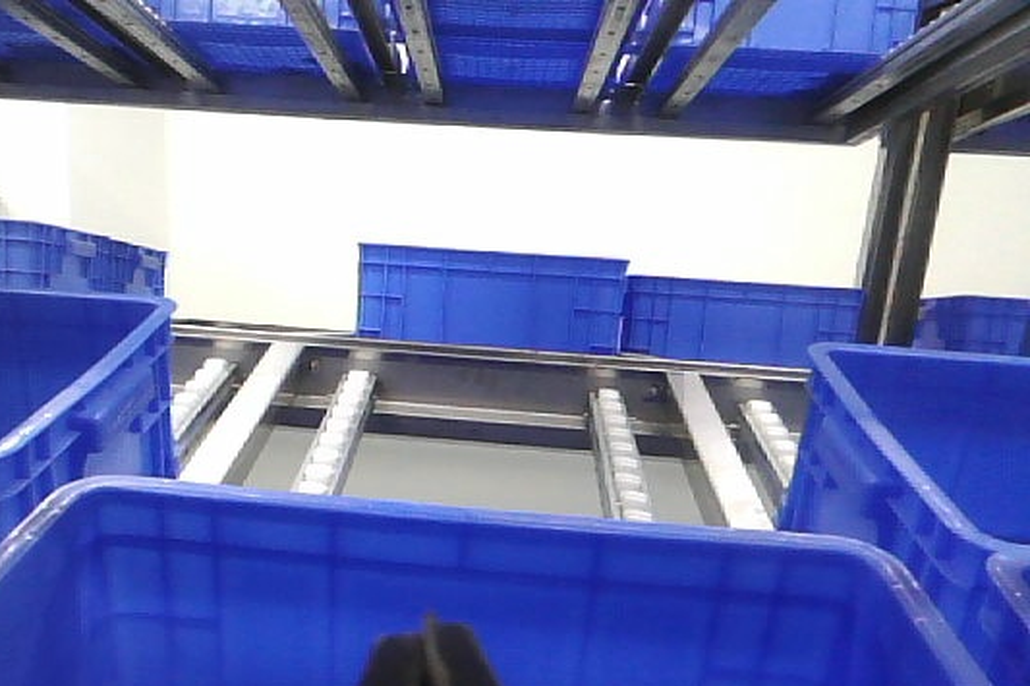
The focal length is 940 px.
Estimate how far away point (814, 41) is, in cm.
152.0
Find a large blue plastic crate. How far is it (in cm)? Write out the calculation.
Position in the image: (422, 294)
Opposite edges: (360, 290), (621, 307)
Span in the image = √((621 − 360)² + (307 − 290)²) = 262 px
Real span ≈ 39.6 cm
Distance = focal length × real span ÷ span in the image = 940 × 39.6 ÷ 262 = 142.1 cm
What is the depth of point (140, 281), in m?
1.863
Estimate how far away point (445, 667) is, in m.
0.102
